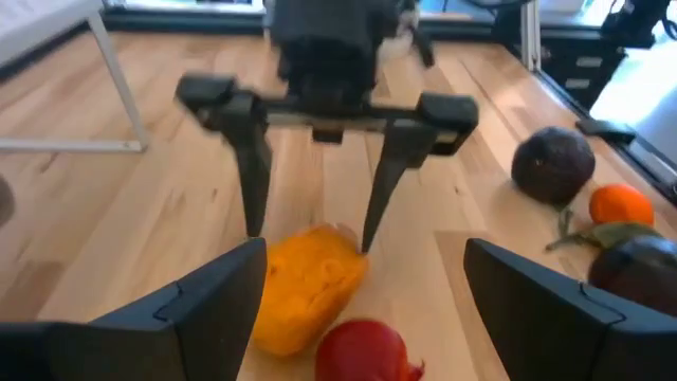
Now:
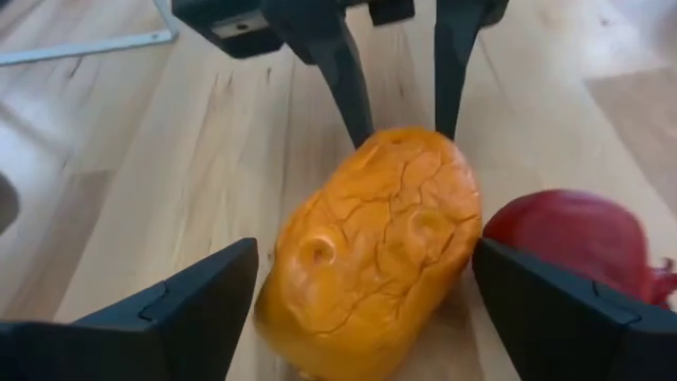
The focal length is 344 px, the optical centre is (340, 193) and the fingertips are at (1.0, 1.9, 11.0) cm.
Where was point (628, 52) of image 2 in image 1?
[467, 215]
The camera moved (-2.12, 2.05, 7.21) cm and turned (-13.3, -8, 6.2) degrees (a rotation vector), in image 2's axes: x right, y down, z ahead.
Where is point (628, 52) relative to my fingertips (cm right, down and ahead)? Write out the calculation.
In image 1: (467, 215)
Lens distortion: small
With the camera's turn undone = (467, 215) rotated by (13.3, 8, -6.2) degrees = (525, 115)
Disparity in x = 525 - 628 = -103 px
Pixels from centre = 525 - 340 = 185 px
Depth = (focal length * move right - pixels from centre * move ahead) / disparity = (344 * (-2.12) - 185 * 7.21) / (-103) = (-729.28 - 1333.85) / (-103) = -2063.13 / (-103) = 20.0 cm
Right of the camera ~ 17.0 cm
Down from the camera ~ -8.4 cm
Offset = (right, down, depth) - fingertips = (17.0, -8.4, 20.0) - (1.0, 1.9, 11.0) = (16.0, -10.3, 9.0) cm
Would the fingertips close on that exact spot? no
